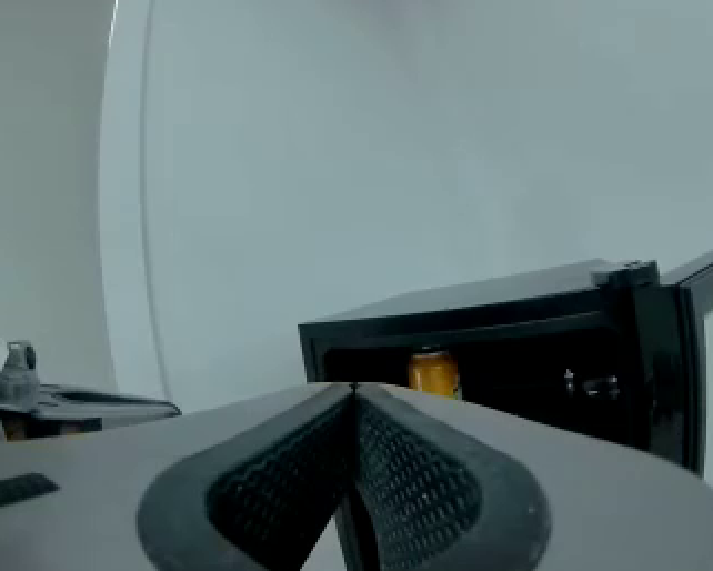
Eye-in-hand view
- How far are the surface at x=412, y=89 and the surface at x=345, y=205 from each other?
- 23 in
- How far are the surface at x=203, y=107 and the surface at x=656, y=323 from each other?
- 38 in
- How far are the surface at x=574, y=258 and the surface at x=278, y=358 from each other?
- 32 in
- Do you think the surface at x=656, y=323 or the surface at x=387, y=98 is closer to the camera?
- the surface at x=656, y=323
